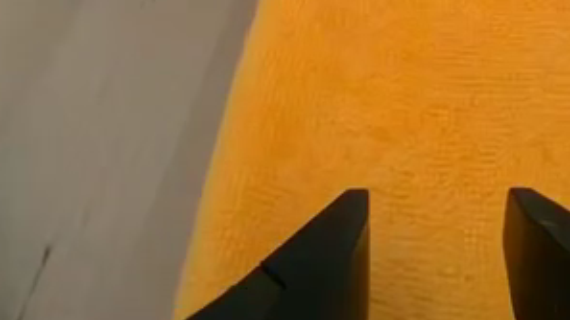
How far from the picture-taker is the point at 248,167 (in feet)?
0.49

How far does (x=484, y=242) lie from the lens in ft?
0.43

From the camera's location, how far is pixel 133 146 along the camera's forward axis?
0.542ft

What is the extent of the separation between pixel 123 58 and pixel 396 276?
0.10m

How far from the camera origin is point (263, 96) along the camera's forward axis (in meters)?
0.16

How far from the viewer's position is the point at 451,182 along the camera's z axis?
0.14m

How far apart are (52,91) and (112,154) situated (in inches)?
1.18

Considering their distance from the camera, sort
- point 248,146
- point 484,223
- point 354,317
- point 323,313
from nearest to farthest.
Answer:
point 323,313
point 354,317
point 484,223
point 248,146

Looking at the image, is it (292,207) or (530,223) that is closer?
(530,223)

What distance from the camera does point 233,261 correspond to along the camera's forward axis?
0.457 feet

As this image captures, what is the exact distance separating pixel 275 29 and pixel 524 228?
0.10m

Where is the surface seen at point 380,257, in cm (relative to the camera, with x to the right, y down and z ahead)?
(2.1, 2.1, 13.4)

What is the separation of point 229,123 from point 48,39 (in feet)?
0.22

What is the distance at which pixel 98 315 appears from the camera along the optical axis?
14.3cm

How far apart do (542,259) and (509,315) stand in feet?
0.15

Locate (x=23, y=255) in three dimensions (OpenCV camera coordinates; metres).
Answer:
(-0.059, 0.022, 0.154)

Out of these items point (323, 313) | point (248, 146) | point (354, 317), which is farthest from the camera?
point (248, 146)

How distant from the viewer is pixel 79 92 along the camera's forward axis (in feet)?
0.58

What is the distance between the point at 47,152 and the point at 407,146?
92 millimetres

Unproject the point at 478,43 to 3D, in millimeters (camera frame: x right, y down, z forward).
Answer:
(51, -31, 158)

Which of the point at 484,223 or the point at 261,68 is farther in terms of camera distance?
the point at 261,68

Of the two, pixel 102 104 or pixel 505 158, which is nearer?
pixel 505 158

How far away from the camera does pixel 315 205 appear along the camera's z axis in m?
0.14
